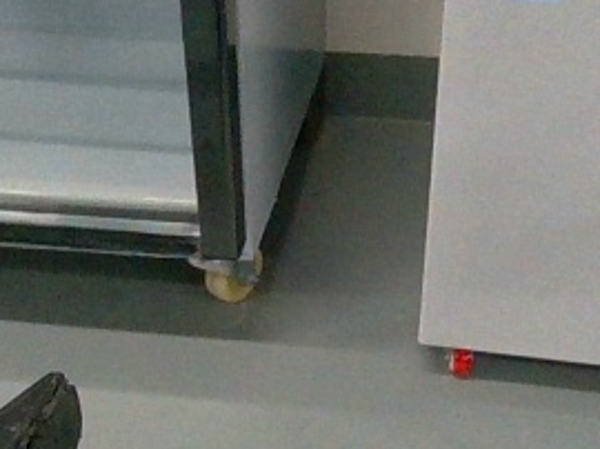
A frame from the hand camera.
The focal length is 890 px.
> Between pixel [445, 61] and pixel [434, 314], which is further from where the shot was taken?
pixel [434, 314]
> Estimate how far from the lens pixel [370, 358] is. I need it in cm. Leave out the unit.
88.1
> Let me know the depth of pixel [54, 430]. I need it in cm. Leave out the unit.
9.5
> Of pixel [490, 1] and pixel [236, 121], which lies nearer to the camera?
pixel [490, 1]
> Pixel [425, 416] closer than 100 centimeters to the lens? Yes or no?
yes
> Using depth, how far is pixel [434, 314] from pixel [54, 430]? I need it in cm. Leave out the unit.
69.9
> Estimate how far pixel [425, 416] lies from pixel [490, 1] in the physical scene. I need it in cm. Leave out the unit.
38.7
